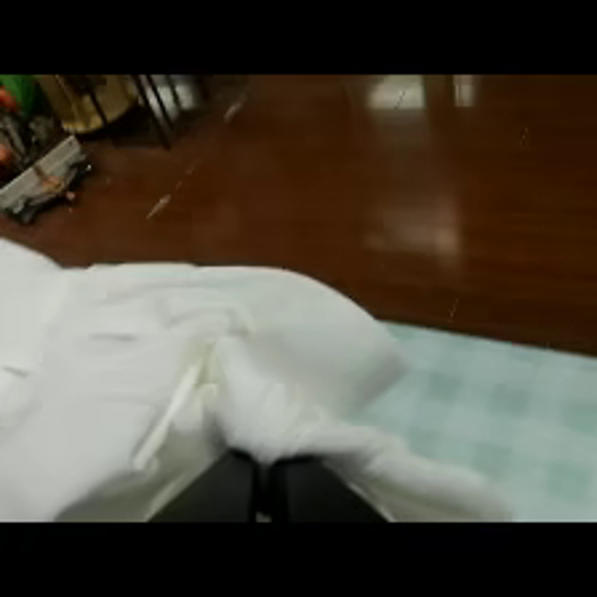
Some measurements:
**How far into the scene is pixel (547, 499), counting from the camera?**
24.2 inches

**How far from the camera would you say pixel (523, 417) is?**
26.8 inches

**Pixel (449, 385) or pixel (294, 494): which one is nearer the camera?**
Pixel (294, 494)

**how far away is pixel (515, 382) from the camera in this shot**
28.0 inches

